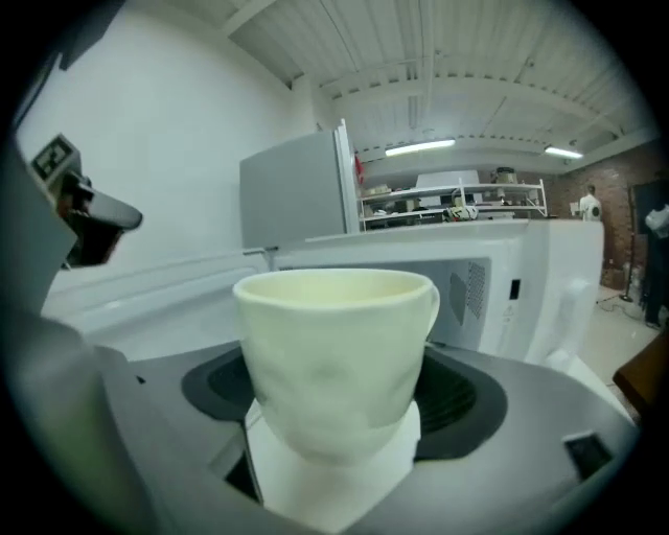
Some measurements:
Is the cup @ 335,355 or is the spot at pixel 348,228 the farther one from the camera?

spot at pixel 348,228

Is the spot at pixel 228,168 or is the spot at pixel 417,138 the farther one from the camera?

spot at pixel 417,138

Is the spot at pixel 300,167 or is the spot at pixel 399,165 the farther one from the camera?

spot at pixel 399,165

